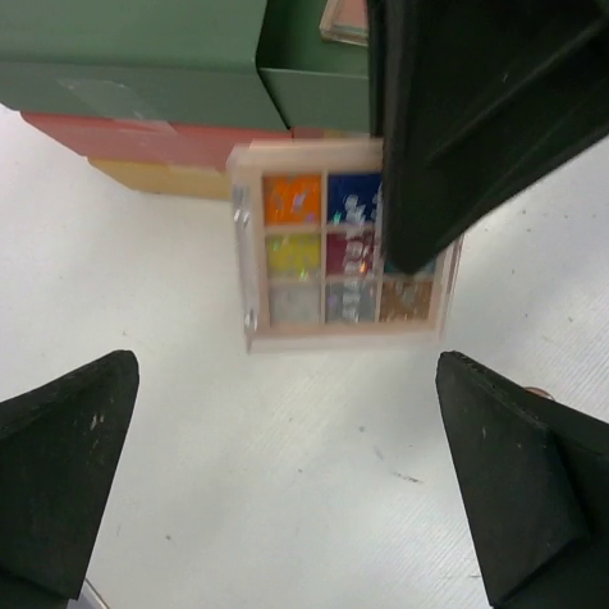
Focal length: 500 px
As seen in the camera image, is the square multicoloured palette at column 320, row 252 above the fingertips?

yes

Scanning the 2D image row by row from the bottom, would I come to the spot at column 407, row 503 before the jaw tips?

yes

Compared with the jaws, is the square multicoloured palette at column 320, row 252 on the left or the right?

right

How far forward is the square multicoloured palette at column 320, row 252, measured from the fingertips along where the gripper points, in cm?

3.7

